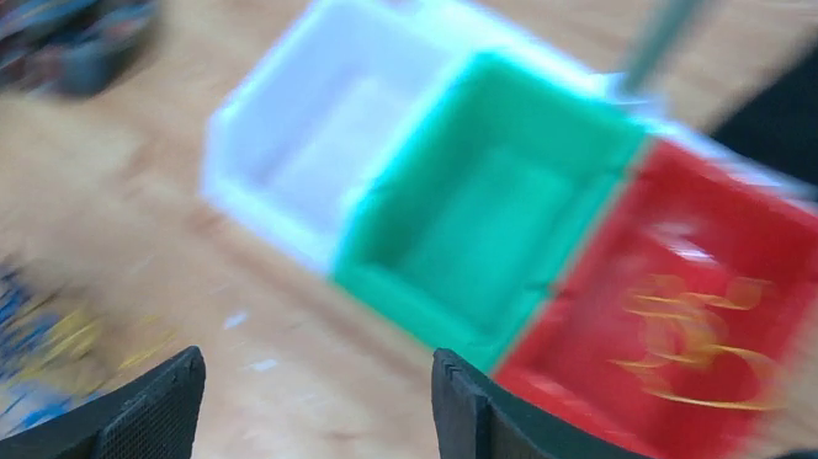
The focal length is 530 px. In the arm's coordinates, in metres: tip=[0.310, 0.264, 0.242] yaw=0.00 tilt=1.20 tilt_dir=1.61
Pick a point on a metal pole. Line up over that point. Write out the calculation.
Metal pole: at (651, 46)
Spot straight below the gripper: (366, 427)
Error right in the picture ≈ 0.182 m
Error up in the picture ≈ 0.217 m
Picture right, in the arm's axes = (cos(yaw), sin(yaw)) = (cos(0.00), sin(0.00)) = (1.000, 0.000)
Picture up, in the arm's axes = (-sin(yaw), cos(yaw)) = (0.000, 1.000)
Move = error right × picture right + error up × picture up = 0.182 × (1.000, 0.000) + 0.217 × (0.000, 1.000) = (0.182, 0.217) m
Target = tip + move = (0.310, 0.264) + (0.182, 0.217) = (0.492, 0.481) m
Distance to move = √(0.182² + 0.217²) = 0.283 m
Lined up to begin with (within 0.02 m)? 0.283 ≥ 0.02, so no
